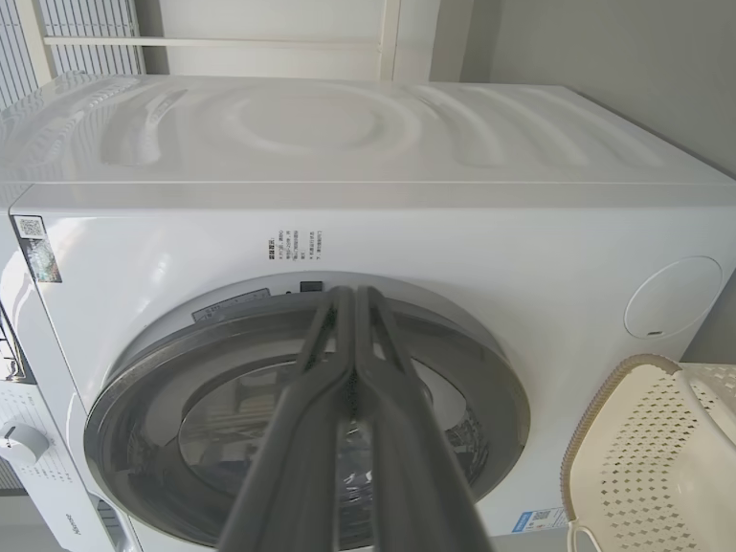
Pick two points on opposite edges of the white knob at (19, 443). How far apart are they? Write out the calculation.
Actual size ≈ 5.4 cm
Edge pixels: (1, 428), (37, 458)
Size in pixels = √((37 - 1)² + (458 - 428)²) = 47 px
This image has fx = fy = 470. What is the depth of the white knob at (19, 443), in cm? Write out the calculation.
Depth = focal length × actual size / size in pixels = 470 × 5.4 / 47 = 54.0 cm
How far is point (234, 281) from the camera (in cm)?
43.4
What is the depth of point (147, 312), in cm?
44.6
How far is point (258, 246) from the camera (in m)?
0.417
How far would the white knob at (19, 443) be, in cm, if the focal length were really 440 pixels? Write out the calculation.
Depth = focal length × actual size / size in pixels = 440 × 5.4 / 47 = 50.6 cm
